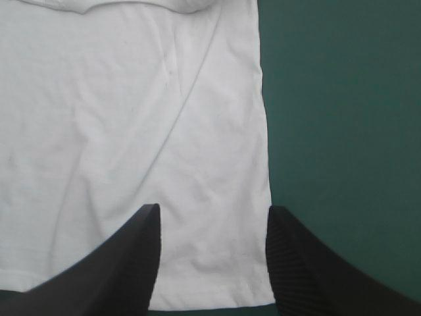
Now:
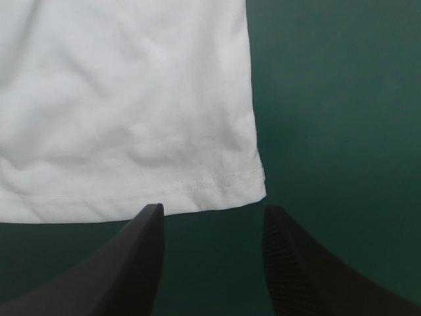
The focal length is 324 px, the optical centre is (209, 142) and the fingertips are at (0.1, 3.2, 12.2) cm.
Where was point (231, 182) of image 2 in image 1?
[259, 286]
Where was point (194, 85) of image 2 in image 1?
[237, 220]
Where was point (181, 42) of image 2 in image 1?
[231, 193]
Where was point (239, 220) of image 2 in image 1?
out of view
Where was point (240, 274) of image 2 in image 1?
out of view
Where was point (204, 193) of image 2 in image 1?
[241, 294]
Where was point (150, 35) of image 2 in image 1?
[212, 187]
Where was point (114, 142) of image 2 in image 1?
[184, 253]
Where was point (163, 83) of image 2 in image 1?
[218, 217]
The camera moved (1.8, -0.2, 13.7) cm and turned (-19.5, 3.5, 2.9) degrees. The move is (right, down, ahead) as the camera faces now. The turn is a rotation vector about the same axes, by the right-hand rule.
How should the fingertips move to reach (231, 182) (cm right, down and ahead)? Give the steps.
In image 1: (259, 286)
Lens distortion: small, but the point shifts too little to triangulate reliably
Depth ≈ 21.6 cm
Right of the camera = (x - centre x) · depth / focal length = (231 - 209) · 21.6 / 324 = 1.5 cm
Down from the camera = (y - centre y) · depth / focal length = (182 - 142) · 21.6 / 324 = 2.7 cm
From the fingertips = (right, down, depth) - fingertips = (1.5, 2.7, 21.6) - (0.1, 3.2, 12.2) = (1.4, -0.5, 9.4) cm
Is that point where the fingertips would close? no
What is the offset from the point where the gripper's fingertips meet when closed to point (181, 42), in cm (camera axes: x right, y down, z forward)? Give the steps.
In image 1: (231, 193)
Lens distortion: small
Corrected for the turn = (231, 193) rotated by (19.5, -3.5, -2.9) degrees = (211, 81)
Parallax in y = 81 - 42 = 39 px
Pixels from centre = 81 - 142 = -61 px
Depth = (focal length · move down - pixels from centre · move ahead) / parallax = (324 · (-0.2) - (-61) · 13.7) / 39 = (-64.8 - (-835.7)) / 39 = 770.9 / 39 = 19.8 cm
Right of the camera = (x - centre x) · depth / focal length = (181 - 209) · 19.8 / 324 = -1.7 cm
Down from the camera = (y - centre y) · depth / focal length = (42 - 142) · 19.8 / 324 = -6.1 cm
From the fingertips = (right, down, depth) - fingertips = (-1.7, -6.1, 19.8) - (0.1, 3.2, 12.2) = (-1.8, -9.3, 7.6) cm
Is that point where the fingertips would close? no
